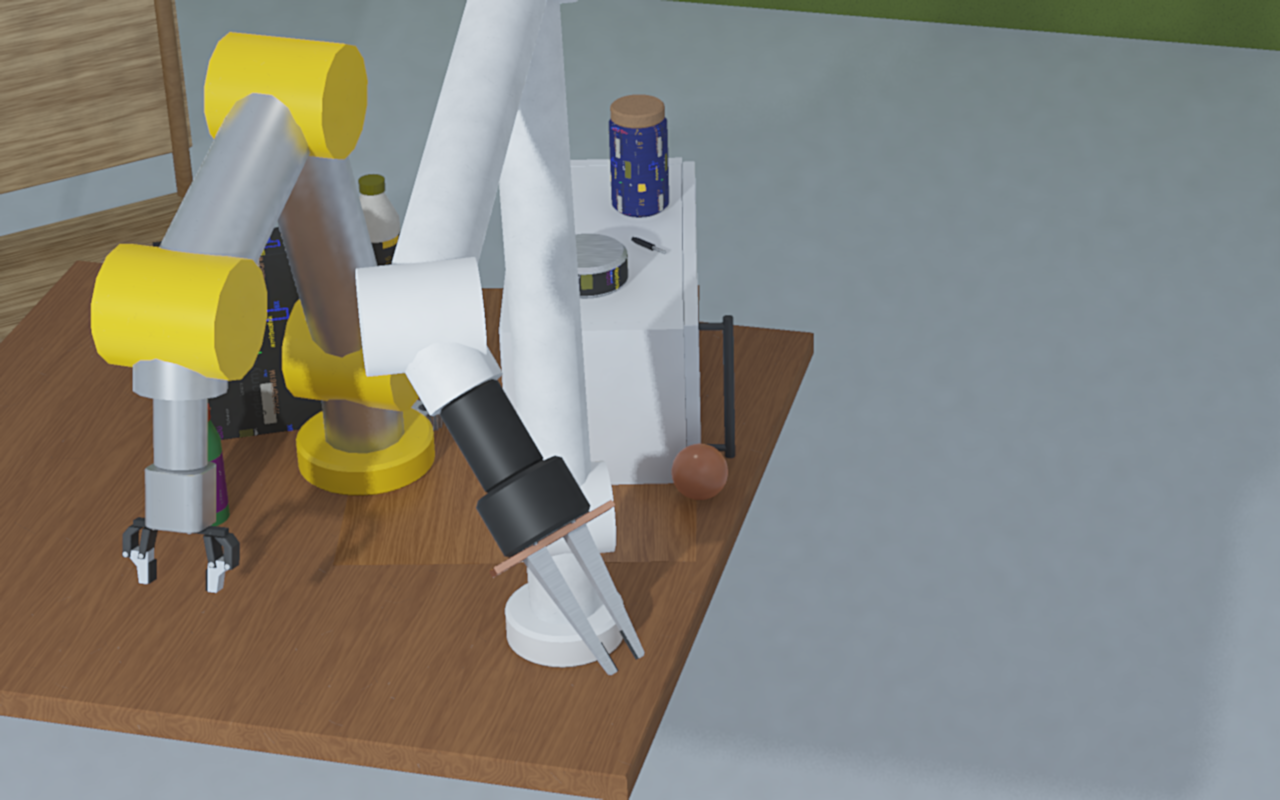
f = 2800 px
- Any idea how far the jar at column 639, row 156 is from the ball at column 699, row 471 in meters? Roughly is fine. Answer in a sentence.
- The distance of the jar at column 639, row 156 from the ball at column 699, row 471 is about 0.4 metres.
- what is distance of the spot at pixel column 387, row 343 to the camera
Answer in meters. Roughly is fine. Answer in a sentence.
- The z-distance from the camera to the spot at pixel column 387, row 343 is 2.1 metres.
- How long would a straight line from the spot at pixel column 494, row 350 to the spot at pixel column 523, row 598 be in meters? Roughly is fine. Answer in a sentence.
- The spot at pixel column 523, row 598 lies at a distance from the spot at pixel column 494, row 350 of about 0.5 metres.
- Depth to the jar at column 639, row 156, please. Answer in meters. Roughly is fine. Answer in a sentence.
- The photo places the jar at column 639, row 156 at a depth of 2.9 metres.
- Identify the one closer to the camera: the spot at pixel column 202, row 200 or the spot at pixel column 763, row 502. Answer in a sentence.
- Weighing the spot at pixel column 202, row 200 against the spot at pixel column 763, row 502 for camera distance, the nearer is the spot at pixel column 202, row 200.
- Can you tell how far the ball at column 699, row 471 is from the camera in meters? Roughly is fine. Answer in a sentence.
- The photo places the ball at column 699, row 471 at a depth of 2.8 metres.
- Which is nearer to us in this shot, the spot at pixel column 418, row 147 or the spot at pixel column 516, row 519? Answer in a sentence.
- The spot at pixel column 418, row 147 and the spot at pixel column 516, row 519 differ in depth, and the closer of them is the spot at pixel column 516, row 519.
